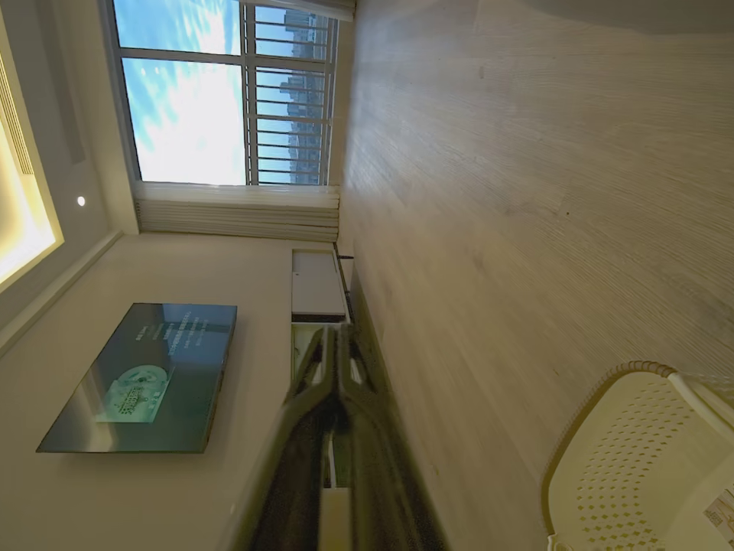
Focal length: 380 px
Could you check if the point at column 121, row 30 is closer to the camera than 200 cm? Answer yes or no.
no
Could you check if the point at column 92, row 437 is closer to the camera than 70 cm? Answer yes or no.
no
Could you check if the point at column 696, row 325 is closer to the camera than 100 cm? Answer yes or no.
yes
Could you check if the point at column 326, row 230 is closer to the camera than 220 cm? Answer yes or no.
no
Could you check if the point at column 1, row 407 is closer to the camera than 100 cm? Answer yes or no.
no
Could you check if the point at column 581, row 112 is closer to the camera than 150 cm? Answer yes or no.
yes
